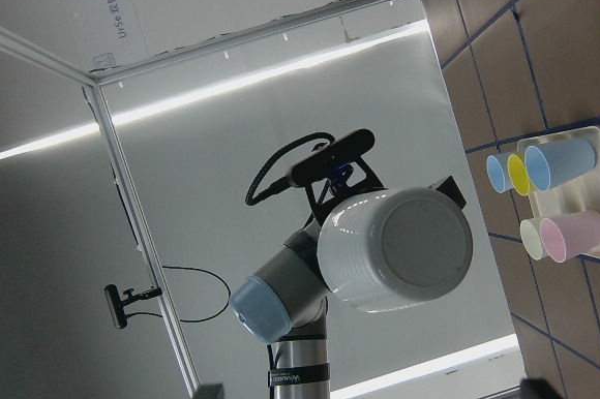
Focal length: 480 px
How far off is the light blue cup seen at (557, 161) from whoever took this picture in mm? Format: JSON
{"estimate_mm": 735}

Before I pick it up, is the light blue cup seen at (557, 161) wider than 100 millimeters? Format: JSON
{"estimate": false}

